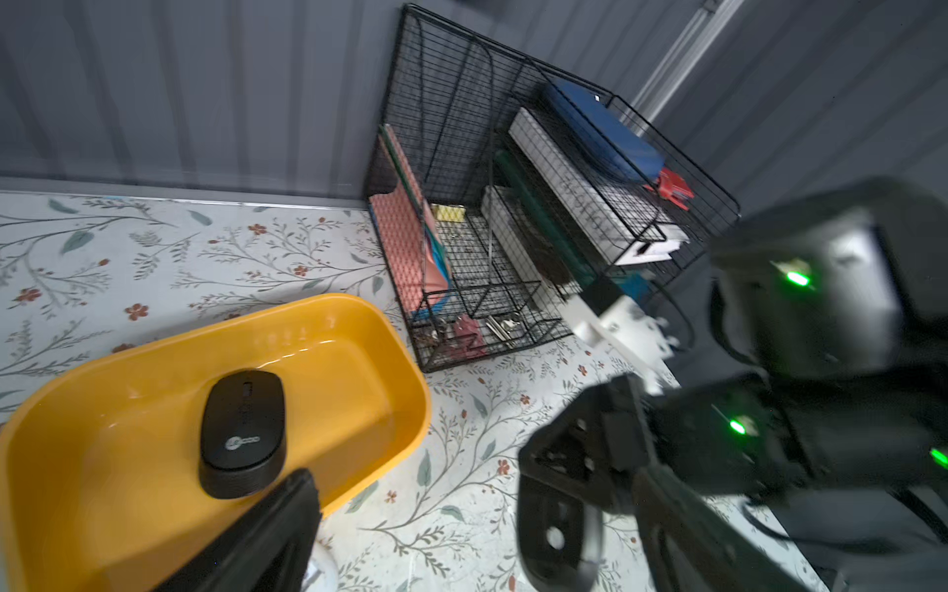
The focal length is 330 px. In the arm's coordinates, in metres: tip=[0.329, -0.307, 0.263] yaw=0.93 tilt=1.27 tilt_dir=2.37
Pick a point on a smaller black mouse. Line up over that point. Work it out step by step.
Smaller black mouse: pixel (245, 410)
Where the gripper would land: (349, 584)
Offset right in the picture: about -0.112 m
Offset up in the picture: about 0.096 m
Picture right, in the arm's axes = (cos(yaw), sin(yaw)) = (cos(0.93), sin(0.93)) = (0.598, 0.802)
Picture up, in the arm's axes = (-sin(yaw), cos(yaw)) = (-0.802, 0.598)
Move = offset right * picture right + offset up * picture up = -0.112 * (0.598, 0.802) + 0.096 * (-0.802, 0.598) = (-0.144, -0.032) m
New position = tip + move = (0.329, -0.307) + (-0.144, -0.032) = (0.185, -0.339) m
Length of the move = sqrt((-0.144)^2 + (-0.032)^2) = 0.148 m
Lined up to begin with (within 0.02 m)? 0.148 >= 0.02, so no
